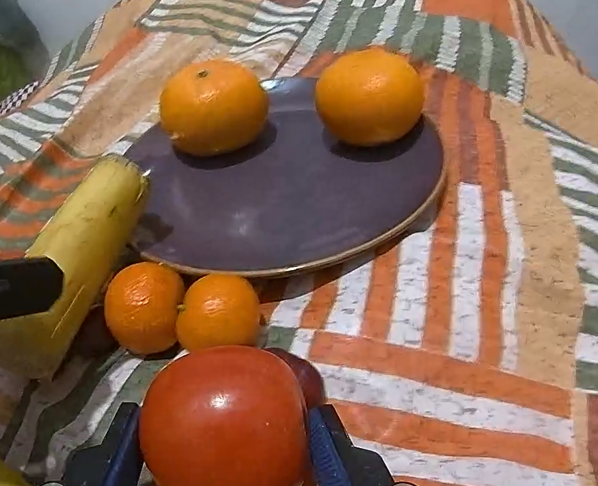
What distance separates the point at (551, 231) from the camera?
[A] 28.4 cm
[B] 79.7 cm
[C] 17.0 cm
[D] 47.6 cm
C
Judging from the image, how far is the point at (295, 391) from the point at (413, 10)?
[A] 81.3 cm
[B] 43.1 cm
B
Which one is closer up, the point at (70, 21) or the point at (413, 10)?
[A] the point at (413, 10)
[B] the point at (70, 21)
A
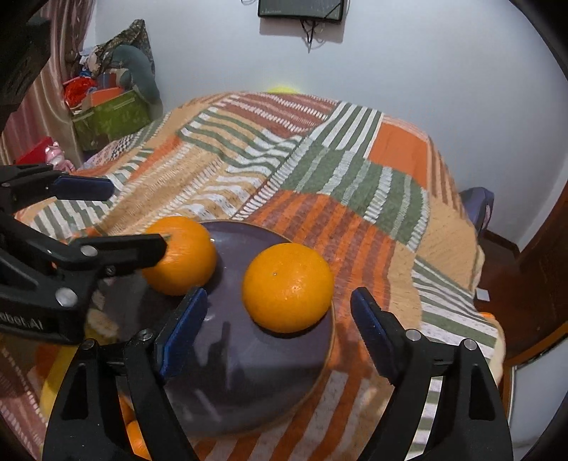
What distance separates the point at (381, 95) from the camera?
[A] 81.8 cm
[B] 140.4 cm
A
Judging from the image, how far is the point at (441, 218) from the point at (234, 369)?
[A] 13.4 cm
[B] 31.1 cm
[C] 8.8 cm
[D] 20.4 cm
B
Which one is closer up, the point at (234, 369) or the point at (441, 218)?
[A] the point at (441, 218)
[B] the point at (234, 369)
B
